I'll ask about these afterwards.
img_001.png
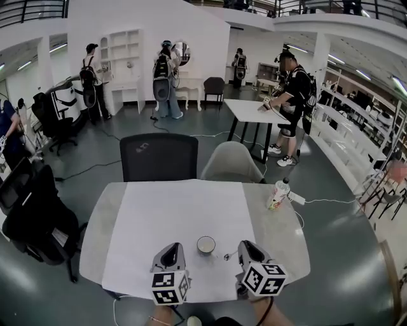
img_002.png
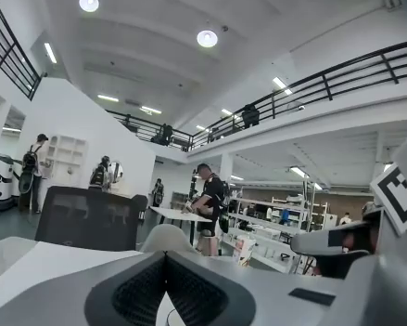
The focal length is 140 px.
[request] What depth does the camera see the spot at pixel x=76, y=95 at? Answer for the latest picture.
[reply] 2.45 m
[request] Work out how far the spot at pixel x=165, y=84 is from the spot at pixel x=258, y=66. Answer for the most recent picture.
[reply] 3.44 m
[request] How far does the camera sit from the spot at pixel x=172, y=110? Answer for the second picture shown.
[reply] 6.37 m
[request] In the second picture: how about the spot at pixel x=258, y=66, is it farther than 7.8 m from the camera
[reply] no
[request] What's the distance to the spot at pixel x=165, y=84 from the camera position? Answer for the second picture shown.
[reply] 5.30 m
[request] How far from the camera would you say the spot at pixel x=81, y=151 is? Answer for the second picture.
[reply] 2.41 m
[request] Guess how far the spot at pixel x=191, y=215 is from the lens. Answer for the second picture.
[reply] 1.84 m
